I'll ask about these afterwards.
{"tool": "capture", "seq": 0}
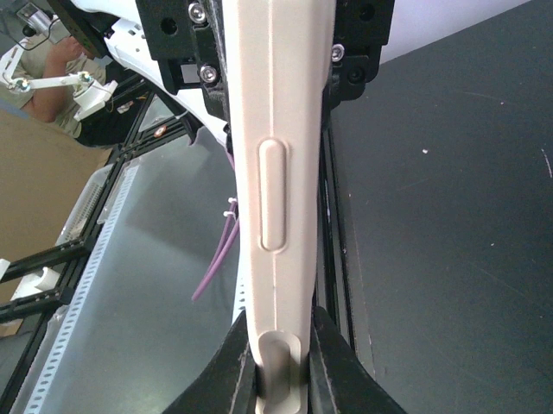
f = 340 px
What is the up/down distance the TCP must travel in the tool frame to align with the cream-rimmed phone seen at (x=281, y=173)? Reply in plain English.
5.5 cm up.
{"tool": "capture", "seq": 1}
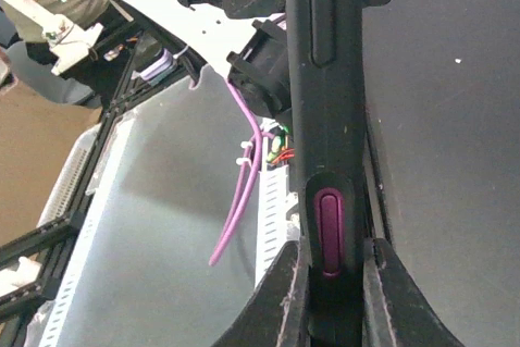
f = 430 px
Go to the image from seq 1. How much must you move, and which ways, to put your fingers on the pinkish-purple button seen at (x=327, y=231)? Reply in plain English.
0.2 cm to the left, 1.7 cm up and 0.9 cm back, gripper frame.
